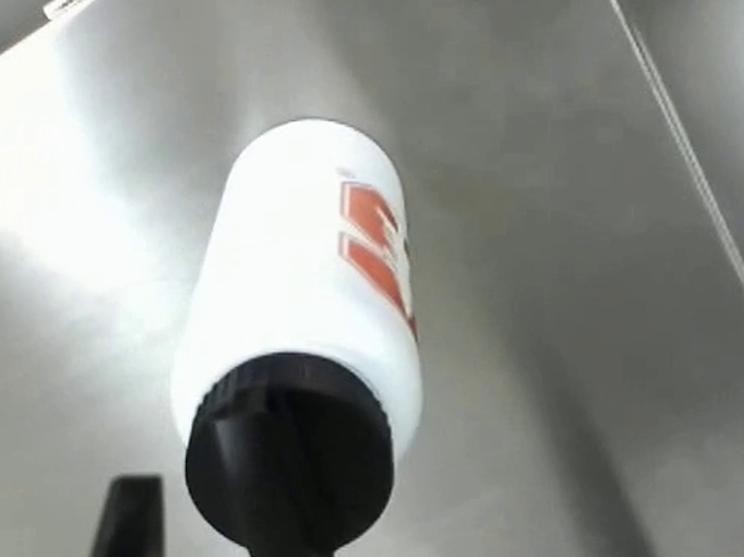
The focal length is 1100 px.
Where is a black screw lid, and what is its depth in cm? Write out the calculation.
Location: (289, 440)
Edges: (184, 467), (372, 522)
Span in the image = √((372 - 184)² + (522 - 467)²) = 196 px
Physical span ≈ 6.2 cm
Depth = focal length × physical span / span in the image = 1100 × 6.2 / 196 = 34.8 cm
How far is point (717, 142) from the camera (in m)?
0.78
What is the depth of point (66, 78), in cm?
53.1
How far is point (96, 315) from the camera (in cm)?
60.1
